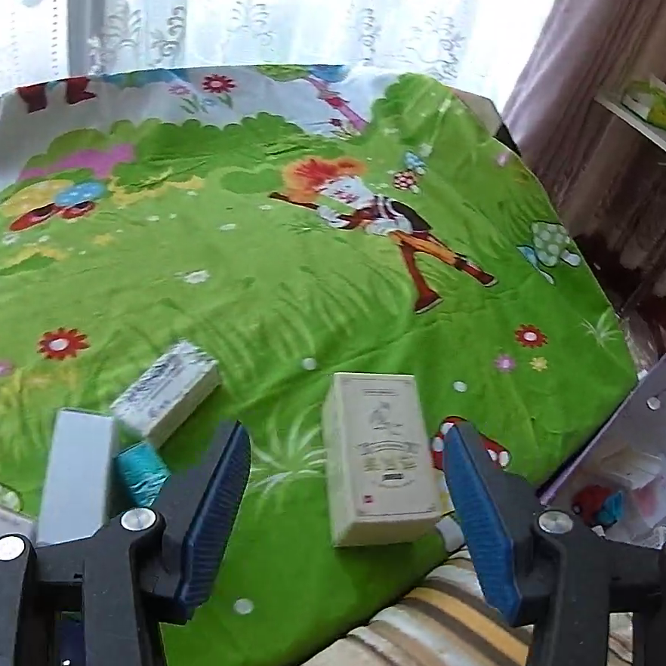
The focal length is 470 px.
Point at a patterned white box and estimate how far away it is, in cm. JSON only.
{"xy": [167, 390], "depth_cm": 27.6}
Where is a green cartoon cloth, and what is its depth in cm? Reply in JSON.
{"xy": [276, 270], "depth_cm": 40.5}
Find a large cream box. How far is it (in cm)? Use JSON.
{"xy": [380, 458], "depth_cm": 24.8}
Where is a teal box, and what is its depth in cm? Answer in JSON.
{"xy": [141, 470], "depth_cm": 23.0}
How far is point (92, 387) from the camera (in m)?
0.288
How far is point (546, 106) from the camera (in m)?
0.909
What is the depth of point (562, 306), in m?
0.443
